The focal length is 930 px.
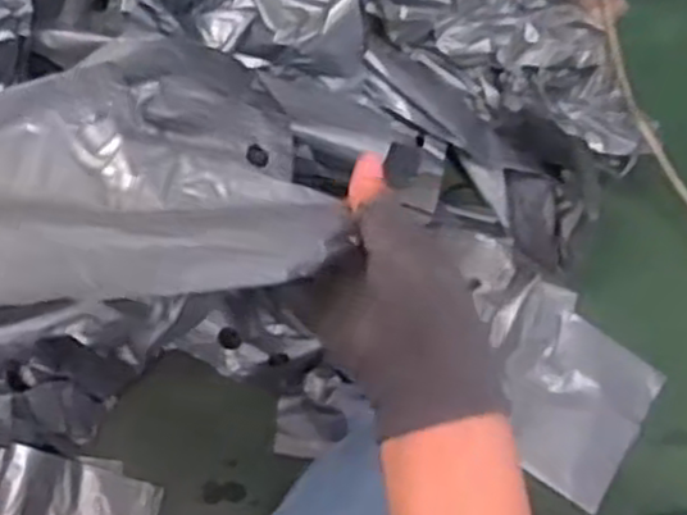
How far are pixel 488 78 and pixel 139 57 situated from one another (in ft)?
1.19

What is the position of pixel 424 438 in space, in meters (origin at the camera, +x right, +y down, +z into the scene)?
(0.035, 0.083, 0.444)

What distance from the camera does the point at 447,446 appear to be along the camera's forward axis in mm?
436

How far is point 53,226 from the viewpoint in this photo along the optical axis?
407 mm

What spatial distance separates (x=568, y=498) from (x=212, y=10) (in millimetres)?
516

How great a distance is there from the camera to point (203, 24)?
76.3 cm

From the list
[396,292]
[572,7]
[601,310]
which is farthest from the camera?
[601,310]

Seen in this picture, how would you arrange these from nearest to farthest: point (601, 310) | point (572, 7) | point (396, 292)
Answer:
point (396, 292) → point (572, 7) → point (601, 310)

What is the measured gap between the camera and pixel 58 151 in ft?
1.54

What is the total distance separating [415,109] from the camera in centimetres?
81.2

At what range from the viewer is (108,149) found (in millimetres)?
474

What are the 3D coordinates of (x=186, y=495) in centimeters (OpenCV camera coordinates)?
(-13.6, 20.2, 78.7)

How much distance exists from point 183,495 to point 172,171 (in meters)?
0.40

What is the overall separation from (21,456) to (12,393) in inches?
2.47

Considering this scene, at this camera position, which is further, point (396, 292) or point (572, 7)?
point (572, 7)

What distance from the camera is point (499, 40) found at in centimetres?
86.5

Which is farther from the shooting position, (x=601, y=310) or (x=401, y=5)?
(x=601, y=310)

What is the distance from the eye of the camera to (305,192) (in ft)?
1.63

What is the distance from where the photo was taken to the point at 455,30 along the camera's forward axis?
2.857 ft

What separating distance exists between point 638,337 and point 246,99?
19.03 inches

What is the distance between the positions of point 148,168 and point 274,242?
3.09 inches

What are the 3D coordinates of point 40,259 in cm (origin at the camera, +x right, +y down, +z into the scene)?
(-13.3, 0.1, 39.1)
